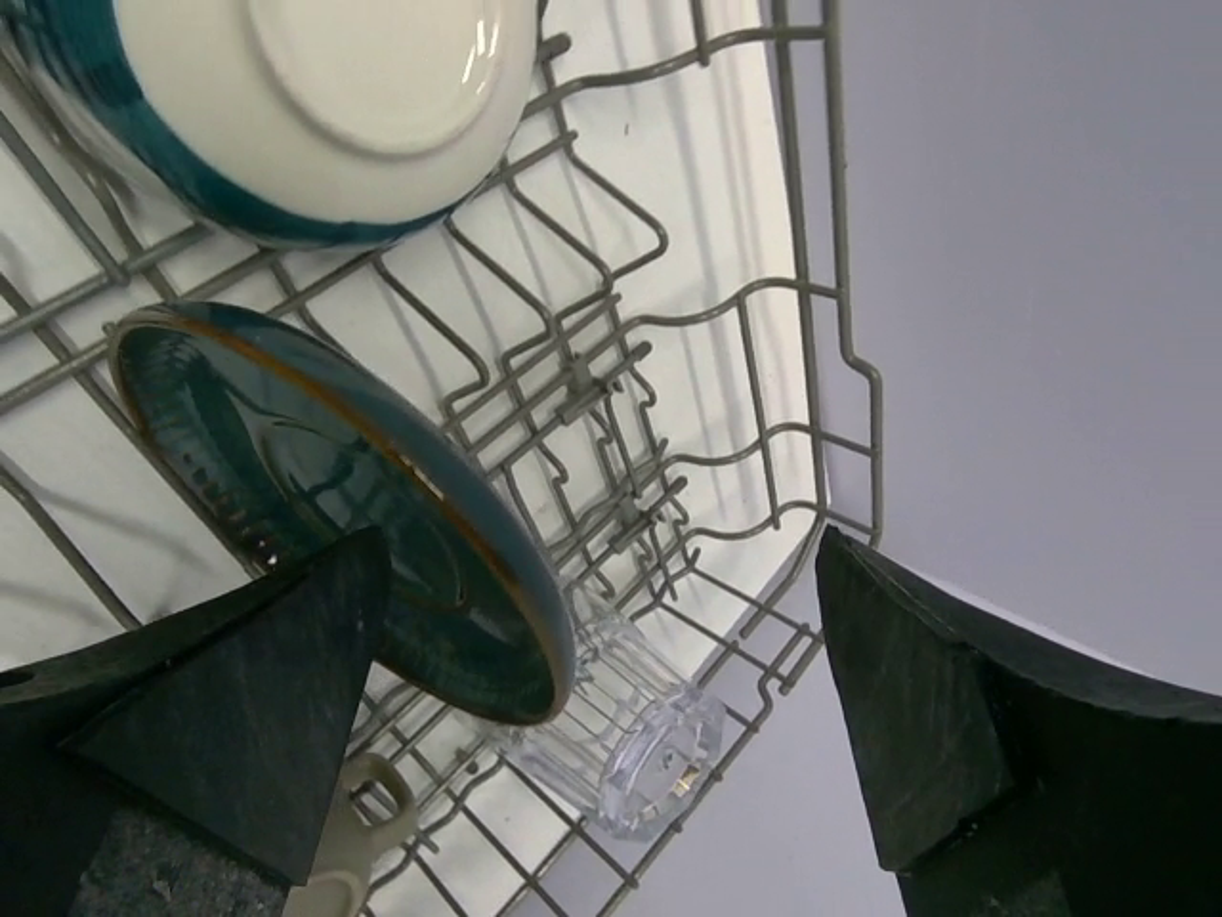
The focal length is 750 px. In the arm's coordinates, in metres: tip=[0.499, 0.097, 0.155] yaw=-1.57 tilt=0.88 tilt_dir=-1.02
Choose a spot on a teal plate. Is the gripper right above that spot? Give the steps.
Teal plate: at (287, 438)
Going straight down, the gripper lands at: (298, 378)
Gap right in the picture ≈ -0.025 m
Gap up in the picture ≈ 0.005 m, ignoring height (the point only appears below the landing spot because of the viewpoint)
Picture right, in the arm's axes = (cos(yaw), sin(yaw)) = (cos(-1.57), sin(-1.57)) = (0.001, -1.000)
Picture up, in the arm's axes = (-sin(yaw), cos(yaw)) = (1.000, 0.001)
Move = gap right * picture right + gap up * picture up = -0.025 * (0.001, -1.000) + 0.005 * (1.000, 0.001) = (0.005, 0.025) m
Target = tip + move = (0.499, 0.097) + (0.005, 0.025) = (0.504, 0.122) m
Length of the move = sqrt(0.005^2 + 0.025^2) = 0.025 m
Lined up (within 0.02 m)? 0.025 >= 0.02, so no
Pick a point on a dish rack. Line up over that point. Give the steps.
Dish rack: at (569, 381)
Going straight down, the gripper lands at: (298, 378)
Gap right in the picture ≈ 0.112 m
Gap up in the picture ≈ -0.031 m
Picture right, in the arm's axes = (cos(yaw), sin(yaw)) = (cos(-1.57), sin(-1.57)) = (0.001, -1.000)
Picture up, in the arm's axes = (-sin(yaw), cos(yaw)) = (1.000, 0.001)
Move = gap right * picture right + gap up * picture up = 0.112 * (0.001, -1.000) + (-0.031) * (1.000, 0.001) = (-0.031, -0.112) m
Target = tip + move = (0.499, 0.097) + (-0.031, -0.112) = (0.468, -0.015) m
Length of the move = sqrt((-0.031)^2 + (-0.112)^2) = 0.116 m
Lined up already (within 0.02 m)? 0.116 >= 0.02, so no
